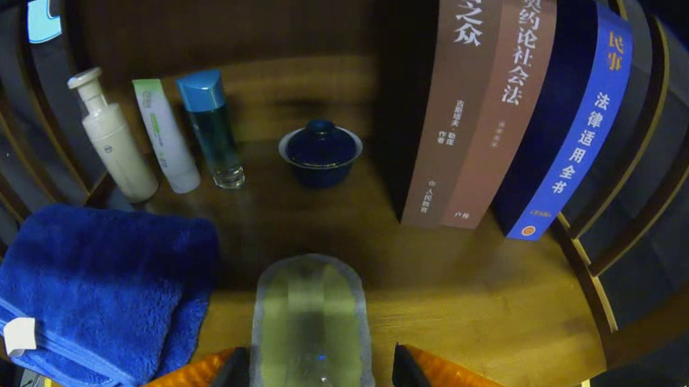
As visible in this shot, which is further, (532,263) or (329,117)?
(329,117)

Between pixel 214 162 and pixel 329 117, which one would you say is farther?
pixel 329 117

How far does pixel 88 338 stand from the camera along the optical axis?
0.338ft

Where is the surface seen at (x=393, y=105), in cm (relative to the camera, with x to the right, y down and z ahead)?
(5.8, -12.0, 33.5)

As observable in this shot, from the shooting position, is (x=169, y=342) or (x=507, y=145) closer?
(x=169, y=342)

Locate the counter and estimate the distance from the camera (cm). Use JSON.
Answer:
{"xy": [489, 298], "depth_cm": 19.9}

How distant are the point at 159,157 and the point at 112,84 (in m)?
0.160

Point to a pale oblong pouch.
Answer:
(311,339)

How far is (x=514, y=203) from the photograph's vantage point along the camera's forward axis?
0.776 ft

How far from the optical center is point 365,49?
28.2 cm

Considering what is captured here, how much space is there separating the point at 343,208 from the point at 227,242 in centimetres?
10.9

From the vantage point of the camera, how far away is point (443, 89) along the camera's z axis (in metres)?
0.163

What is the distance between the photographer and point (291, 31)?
260mm

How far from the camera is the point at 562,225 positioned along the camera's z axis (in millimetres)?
242

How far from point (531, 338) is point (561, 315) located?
1.69 inches

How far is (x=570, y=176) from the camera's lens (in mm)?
185

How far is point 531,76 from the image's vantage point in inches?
5.68

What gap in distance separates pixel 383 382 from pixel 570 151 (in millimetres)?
224

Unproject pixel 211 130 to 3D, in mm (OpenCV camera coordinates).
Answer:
(-112, -66, 235)
